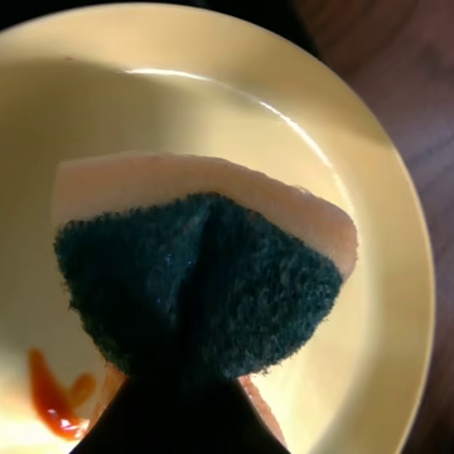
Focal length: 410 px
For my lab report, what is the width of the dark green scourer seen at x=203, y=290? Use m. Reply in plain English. Side to side, the width of the dark green scourer seen at x=203, y=290 is about 0.032 metres.
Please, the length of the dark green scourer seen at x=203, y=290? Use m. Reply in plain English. In real life, the dark green scourer seen at x=203, y=290 is about 0.047 metres long.
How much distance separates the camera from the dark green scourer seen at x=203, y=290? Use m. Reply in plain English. The scene depth at the dark green scourer seen at x=203, y=290 is 0.074 metres.
